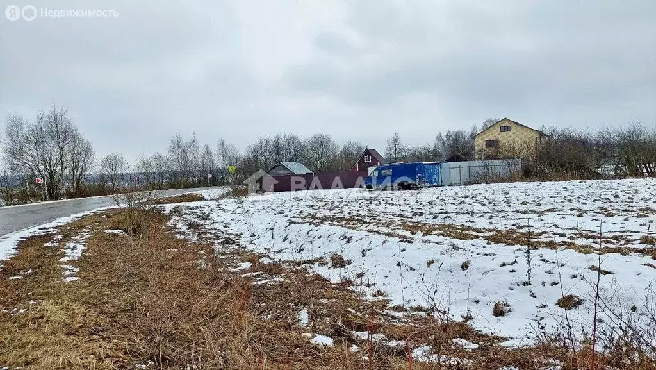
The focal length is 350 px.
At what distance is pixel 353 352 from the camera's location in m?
3.40

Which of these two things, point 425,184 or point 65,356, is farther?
point 425,184

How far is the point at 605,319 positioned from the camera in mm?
3869

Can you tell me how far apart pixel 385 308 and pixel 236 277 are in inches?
107

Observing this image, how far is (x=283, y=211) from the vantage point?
15.5m

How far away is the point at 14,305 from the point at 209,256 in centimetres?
357

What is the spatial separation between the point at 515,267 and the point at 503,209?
637 cm

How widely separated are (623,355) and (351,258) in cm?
489

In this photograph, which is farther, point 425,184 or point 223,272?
point 425,184

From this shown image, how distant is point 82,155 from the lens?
3678 cm

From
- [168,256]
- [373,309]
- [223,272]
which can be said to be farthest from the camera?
[168,256]

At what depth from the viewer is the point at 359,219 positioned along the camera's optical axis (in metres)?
10.9

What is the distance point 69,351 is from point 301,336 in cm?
215

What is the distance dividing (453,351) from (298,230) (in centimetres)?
748

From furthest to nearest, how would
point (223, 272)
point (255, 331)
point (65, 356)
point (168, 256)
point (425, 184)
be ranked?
point (425, 184)
point (168, 256)
point (223, 272)
point (255, 331)
point (65, 356)

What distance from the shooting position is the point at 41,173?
32312 millimetres

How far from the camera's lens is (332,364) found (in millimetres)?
3164

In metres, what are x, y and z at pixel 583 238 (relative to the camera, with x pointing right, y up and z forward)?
(4.59, -0.97, 6.23)

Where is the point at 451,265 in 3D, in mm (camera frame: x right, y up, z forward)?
(2081, -1355, 5828)

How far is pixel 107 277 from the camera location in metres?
5.95

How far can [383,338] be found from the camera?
12.5 ft

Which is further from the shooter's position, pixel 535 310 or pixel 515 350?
pixel 535 310

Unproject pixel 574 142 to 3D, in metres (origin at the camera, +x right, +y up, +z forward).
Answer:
(18.04, 3.14, 25.36)
